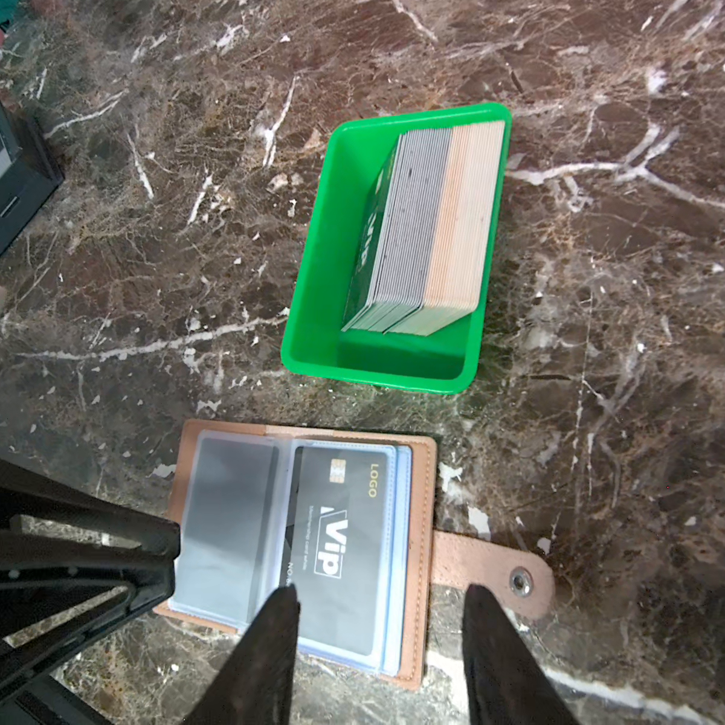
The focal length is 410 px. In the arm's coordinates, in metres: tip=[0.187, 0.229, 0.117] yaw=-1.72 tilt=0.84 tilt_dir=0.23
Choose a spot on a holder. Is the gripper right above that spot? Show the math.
Holder: at (418, 502)
Where the gripper would land: (457, 559)
Gap right in the image: about -0.016 m
Gap up in the image: about 0.023 m
Image right, in the arm's axes = (cos(yaw), sin(yaw)) = (cos(-1.72), sin(-1.72)) = (-0.149, -0.989)
Image up, in the arm's axes = (-sin(yaw), cos(yaw)) = (0.989, -0.149)
Move = gap right * image right + gap up * image up = -0.016 * (-0.149, -0.989) + 0.023 * (0.989, -0.149) = (0.025, 0.012) m
New position = tip + move = (0.187, 0.229) + (0.025, 0.012) = (0.212, 0.241) m
Distance to move = sqrt(0.025^2 + 0.012^2) = 0.028 m
Lined up (within 0.02 m)? 0.028 >= 0.02, so no
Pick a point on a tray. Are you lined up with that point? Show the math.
Tray: at (309, 283)
Where the gripper would land: (457, 559)
Gap right in the image: about -0.060 m
Gap up in the image: about 0.123 m
Image right, in the arm's axes = (cos(yaw), sin(yaw)) = (cos(-1.72), sin(-1.72)) = (-0.149, -0.989)
Image up, in the arm's axes = (-sin(yaw), cos(yaw)) = (0.989, -0.149)
Move = gap right * image right + gap up * image up = -0.060 * (-0.149, -0.989) + 0.123 * (0.989, -0.149) = (0.131, 0.041) m
New position = tip + move = (0.187, 0.229) + (0.131, 0.041) = (0.318, 0.270) m
Distance to move = sqrt(0.131^2 + 0.041^2) = 0.137 m
Lined up (within 0.02 m)? 0.137 >= 0.02, so no
